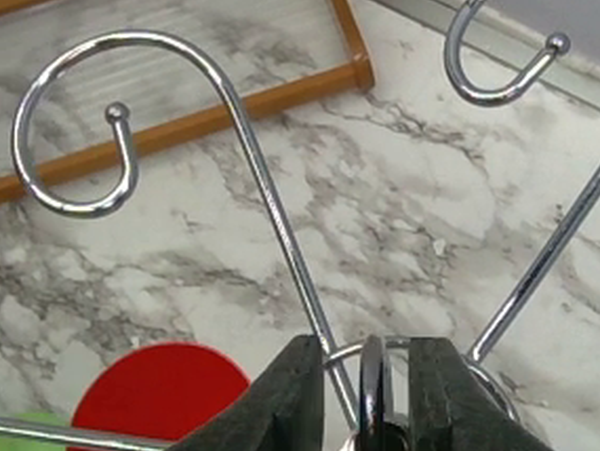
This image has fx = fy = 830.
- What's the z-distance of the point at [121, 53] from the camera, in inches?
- Maybe 25.7 in.
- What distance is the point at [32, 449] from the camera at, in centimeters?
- The camera is 51.0 cm from the point at [32, 449].
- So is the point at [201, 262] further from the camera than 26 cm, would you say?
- yes
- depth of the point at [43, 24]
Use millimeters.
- Close to 679 mm.
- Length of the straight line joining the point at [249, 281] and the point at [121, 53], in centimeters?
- About 21.9 cm, straight-line.
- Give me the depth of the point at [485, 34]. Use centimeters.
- I'd estimate 60.6 cm.
